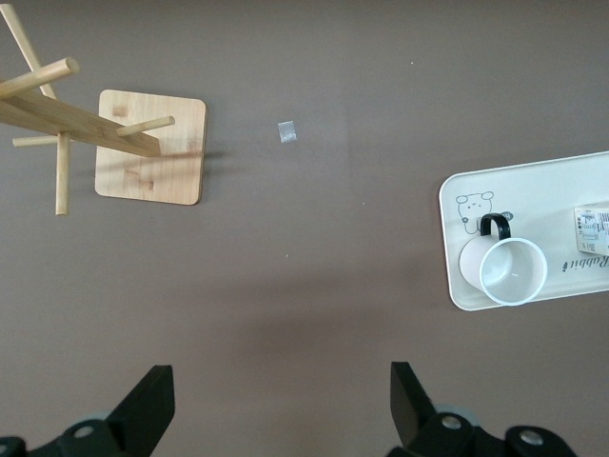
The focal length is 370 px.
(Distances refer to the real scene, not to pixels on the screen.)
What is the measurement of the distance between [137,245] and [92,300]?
0.12 m

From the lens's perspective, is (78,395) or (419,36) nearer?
(419,36)

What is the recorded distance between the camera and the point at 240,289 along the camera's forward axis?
0.59 meters

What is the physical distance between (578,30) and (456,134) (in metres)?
0.23

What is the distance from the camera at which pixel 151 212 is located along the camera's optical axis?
57.4cm

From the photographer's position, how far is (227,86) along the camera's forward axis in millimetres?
556

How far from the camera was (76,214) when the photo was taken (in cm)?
57.4

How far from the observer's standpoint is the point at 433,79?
556 millimetres

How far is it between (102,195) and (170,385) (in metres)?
0.51

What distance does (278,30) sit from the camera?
548 mm

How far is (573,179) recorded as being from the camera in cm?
57.0

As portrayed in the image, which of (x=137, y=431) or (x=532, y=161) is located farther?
(x=532, y=161)

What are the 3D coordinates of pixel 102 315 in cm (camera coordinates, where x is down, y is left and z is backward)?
(13.3, 33.0, -58.9)

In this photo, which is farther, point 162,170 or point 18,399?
point 18,399

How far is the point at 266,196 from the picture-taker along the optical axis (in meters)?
0.57

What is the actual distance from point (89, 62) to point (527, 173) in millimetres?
691

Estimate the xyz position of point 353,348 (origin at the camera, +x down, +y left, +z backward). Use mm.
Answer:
(188, -74, -595)
